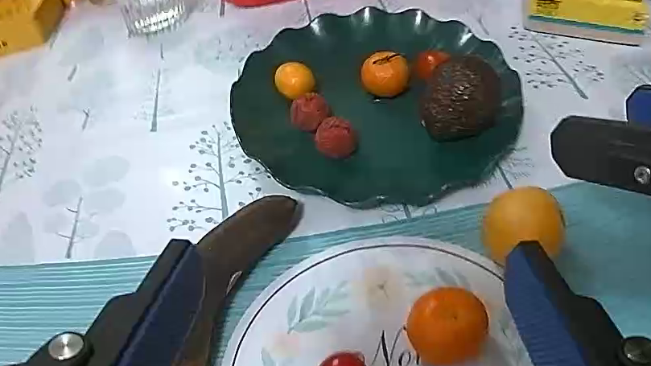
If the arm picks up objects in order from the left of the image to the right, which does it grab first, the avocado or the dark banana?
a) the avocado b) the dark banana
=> b
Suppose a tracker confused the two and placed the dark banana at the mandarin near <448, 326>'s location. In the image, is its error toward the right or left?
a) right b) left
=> a
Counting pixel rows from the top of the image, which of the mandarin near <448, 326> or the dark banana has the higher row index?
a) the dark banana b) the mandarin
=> b
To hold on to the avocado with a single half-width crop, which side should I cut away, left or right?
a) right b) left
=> b
